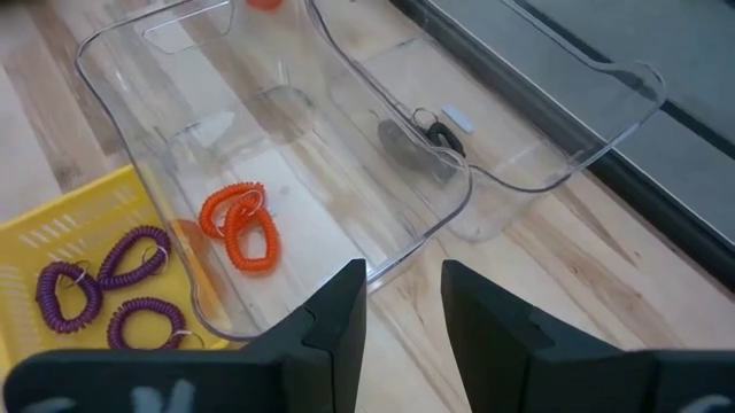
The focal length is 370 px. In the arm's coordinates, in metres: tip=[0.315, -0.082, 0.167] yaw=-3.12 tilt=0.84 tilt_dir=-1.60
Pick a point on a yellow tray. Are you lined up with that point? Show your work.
Yellow tray: at (70, 231)
Going straight down, the gripper lands at: (371, 349)
Gap right in the image ≈ -0.222 m
Gap up in the image ≈ 0.076 m
Image right, in the arm's axes = (cos(yaw), sin(yaw)) = (cos(-3.12), sin(-3.12)) = (-1.000, -0.022)
Image up, in the arm's axes = (-sin(yaw), cos(yaw)) = (0.022, -1.000)
Move = gap right · image right + gap up · image up = -0.222 · (-1.000, -0.022) + 0.076 · (0.022, -1.000) = (0.224, -0.071) m
Target = tip + move = (0.315, -0.082) + (0.224, -0.071) = (0.539, -0.153) m
Length of the move = √(0.224² + (-0.071)²) = 0.235 m
Lined up (within 0.02 m)? 0.235 ≥ 0.02, so no
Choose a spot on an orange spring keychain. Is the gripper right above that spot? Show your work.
Orange spring keychain: at (246, 213)
Going straight down, the gripper lands at: (371, 349)
Gap right in the image ≈ -0.104 m
Gap up in the image ≈ 0.104 m
Image right, in the arm's axes = (cos(yaw), sin(yaw)) = (cos(-3.12), sin(-3.12)) = (-1.000, -0.022)
Image up, in the arm's axes = (-sin(yaw), cos(yaw)) = (0.022, -1.000)
Move = gap right · image right + gap up · image up = -0.104 · (-1.000, -0.022) + 0.104 · (0.022, -1.000) = (0.106, -0.102) m
Target = tip + move = (0.315, -0.082) + (0.106, -0.102) = (0.421, -0.184) m
Length of the move = √(0.106² + (-0.102)²) = 0.147 m
Lined up (within 0.02 m)? 0.147 ≥ 0.02, so no
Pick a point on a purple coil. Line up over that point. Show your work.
Purple coil: at (60, 269)
Going straight down, the gripper lands at: (371, 349)
Gap right in the image ≈ -0.229 m
Gap up in the image ≈ 0.052 m
Image right, in the arm's axes = (cos(yaw), sin(yaw)) = (cos(-3.12), sin(-3.12)) = (-1.000, -0.022)
Image up, in the arm's axes = (-sin(yaw), cos(yaw)) = (0.022, -1.000)
Move = gap right · image right + gap up · image up = -0.229 · (-1.000, -0.022) + 0.052 · (0.022, -1.000) = (0.230, -0.047) m
Target = tip + move = (0.315, -0.082) + (0.230, -0.047) = (0.545, -0.129) m
Length of the move = √(0.230² + (-0.047)²) = 0.235 m
Lined up already (within 0.02 m)? 0.235 ≥ 0.02, so no
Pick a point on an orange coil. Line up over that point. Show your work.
Orange coil: at (238, 189)
Going straight down, the gripper lands at: (371, 349)
Gap right in the image ≈ -0.113 m
Gap up in the image ≈ 0.126 m
Image right, in the arm's axes = (cos(yaw), sin(yaw)) = (cos(-3.12), sin(-3.12)) = (-1.000, -0.022)
Image up, in the arm's axes = (-sin(yaw), cos(yaw)) = (0.022, -1.000)
Move = gap right · image right + gap up · image up = -0.113 · (-1.000, -0.022) + 0.126 · (0.022, -1.000) = (0.116, -0.124) m
Target = tip + move = (0.315, -0.082) + (0.116, -0.124) = (0.431, -0.206) m
Length of the move = √(0.116² + (-0.124)²) = 0.170 m
Lined up already (within 0.02 m)? 0.170 ≥ 0.02, so no
